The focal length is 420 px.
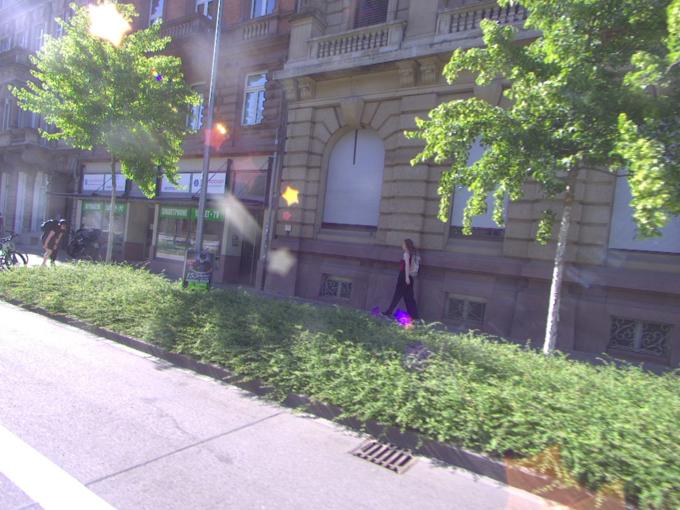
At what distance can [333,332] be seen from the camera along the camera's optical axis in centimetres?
552

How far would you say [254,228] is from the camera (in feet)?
47.8

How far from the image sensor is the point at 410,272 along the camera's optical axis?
967 centimetres

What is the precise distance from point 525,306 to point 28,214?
24.4 meters

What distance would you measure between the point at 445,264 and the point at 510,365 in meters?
5.38

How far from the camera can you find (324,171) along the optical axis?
1262 centimetres

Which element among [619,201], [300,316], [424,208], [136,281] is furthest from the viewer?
[424,208]

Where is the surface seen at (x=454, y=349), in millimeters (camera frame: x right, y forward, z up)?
(1422, 5226, -1135)

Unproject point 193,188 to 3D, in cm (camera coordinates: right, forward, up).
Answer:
(-532, 1516, 234)

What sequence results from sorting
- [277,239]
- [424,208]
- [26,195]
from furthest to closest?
[26,195]
[277,239]
[424,208]

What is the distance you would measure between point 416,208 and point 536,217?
2759mm

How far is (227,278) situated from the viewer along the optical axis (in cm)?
1432

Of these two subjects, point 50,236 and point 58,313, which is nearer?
point 58,313

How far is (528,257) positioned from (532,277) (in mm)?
444

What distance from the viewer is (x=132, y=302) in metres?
6.96

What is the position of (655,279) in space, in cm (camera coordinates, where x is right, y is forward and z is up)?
(604, 817, -46)

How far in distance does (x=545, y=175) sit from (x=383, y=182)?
23.0 ft

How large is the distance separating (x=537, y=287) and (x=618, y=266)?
152 centimetres

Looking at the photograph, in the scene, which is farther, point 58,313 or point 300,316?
point 58,313

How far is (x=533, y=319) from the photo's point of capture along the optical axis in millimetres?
9029

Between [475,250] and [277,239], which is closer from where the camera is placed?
[475,250]

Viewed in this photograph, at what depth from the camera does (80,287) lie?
7.67 meters

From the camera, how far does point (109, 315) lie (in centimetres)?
663
